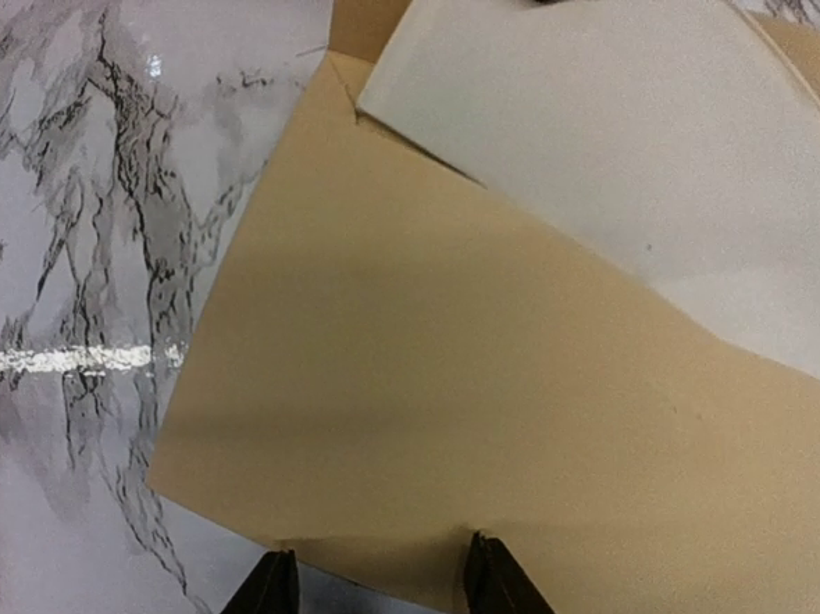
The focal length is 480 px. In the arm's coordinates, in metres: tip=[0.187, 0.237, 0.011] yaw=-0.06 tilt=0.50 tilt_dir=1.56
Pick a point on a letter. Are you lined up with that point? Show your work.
Letter: pixel (633, 154)
Where the gripper would land: (376, 568)
Offset right in the image ≈ 0.063 m
Offset up in the image ≈ 0.093 m
Image right, in the arm's axes = (cos(yaw), sin(yaw)) = (cos(-0.06), sin(-0.06)) = (0.998, -0.060)
Image up, in the arm's axes = (-sin(yaw), cos(yaw)) = (0.060, 0.998)
Move = offset right * image right + offset up * image up = 0.063 * (0.998, -0.060) + 0.093 * (0.060, 0.998) = (0.068, 0.089) m
New position = tip + move = (0.187, 0.237) + (0.068, 0.089) = (0.255, 0.326) m
Length of the move = sqrt(0.068^2 + 0.089^2) = 0.112 m
Lined up (within 0.02 m)? 0.112 >= 0.02, so no
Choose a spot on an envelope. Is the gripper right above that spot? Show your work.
Envelope: pixel (466, 391)
Where the gripper would land: (376, 568)
Offset right in the image ≈ 0.019 m
Offset up in the image ≈ 0.040 m
Image right, in the arm's axes = (cos(yaw), sin(yaw)) = (cos(-0.06), sin(-0.06)) = (0.998, -0.060)
Image up, in the arm's axes = (-sin(yaw), cos(yaw)) = (0.060, 0.998)
Move = offset right * image right + offset up * image up = 0.019 * (0.998, -0.060) + 0.040 * (0.060, 0.998) = (0.021, 0.039) m
New position = tip + move = (0.187, 0.237) + (0.021, 0.039) = (0.208, 0.276) m
Length of the move = sqrt(0.021^2 + 0.039^2) = 0.044 m
Lined up (within 0.02 m)? 0.044 >= 0.02, so no
